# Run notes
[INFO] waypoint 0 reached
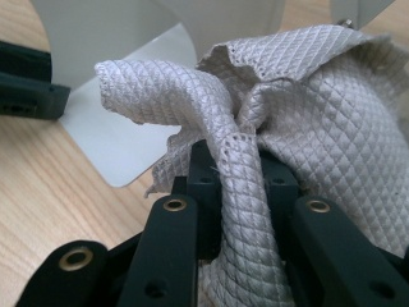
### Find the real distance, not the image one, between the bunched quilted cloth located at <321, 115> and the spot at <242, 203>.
3.6 cm

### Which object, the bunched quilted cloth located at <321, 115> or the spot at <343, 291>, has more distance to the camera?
The bunched quilted cloth located at <321, 115>

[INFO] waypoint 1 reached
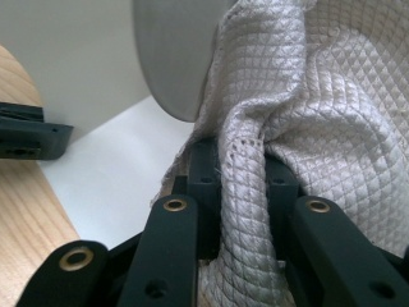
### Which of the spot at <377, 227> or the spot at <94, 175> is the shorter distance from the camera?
The spot at <377, 227>

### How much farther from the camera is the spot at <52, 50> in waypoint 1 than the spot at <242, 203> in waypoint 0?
6.1 cm

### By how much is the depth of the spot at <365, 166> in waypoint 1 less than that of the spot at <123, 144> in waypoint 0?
8.4 cm

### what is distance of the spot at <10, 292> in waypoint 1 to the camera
13.9 cm

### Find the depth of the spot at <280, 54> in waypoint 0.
8.7 cm

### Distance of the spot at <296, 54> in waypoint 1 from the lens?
8.0 cm

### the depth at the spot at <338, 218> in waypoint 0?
6.6 cm

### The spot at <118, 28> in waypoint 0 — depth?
18.7 cm

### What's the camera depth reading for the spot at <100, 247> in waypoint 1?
6.2 cm

